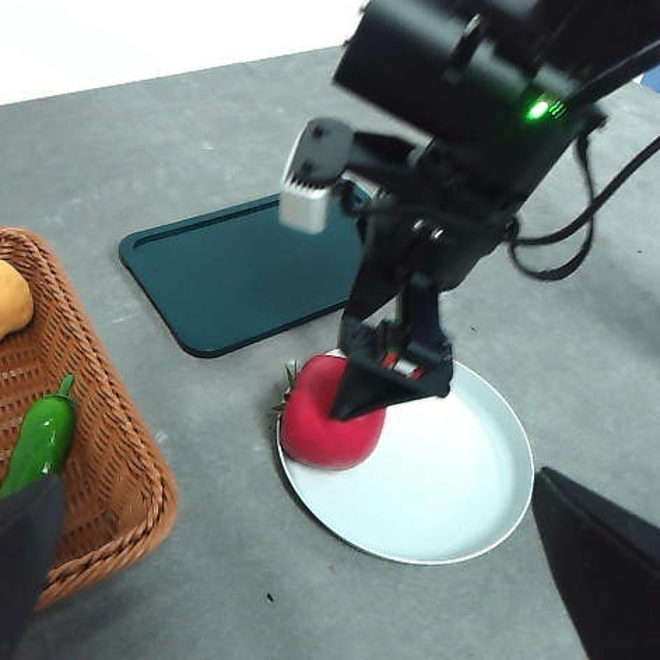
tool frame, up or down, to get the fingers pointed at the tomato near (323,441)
down
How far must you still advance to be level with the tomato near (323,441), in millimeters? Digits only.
259
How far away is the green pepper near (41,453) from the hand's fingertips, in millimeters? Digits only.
316
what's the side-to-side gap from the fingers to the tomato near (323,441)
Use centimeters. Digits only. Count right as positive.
1.4
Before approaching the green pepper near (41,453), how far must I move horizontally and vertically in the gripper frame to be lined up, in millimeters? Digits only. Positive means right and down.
-161, 134
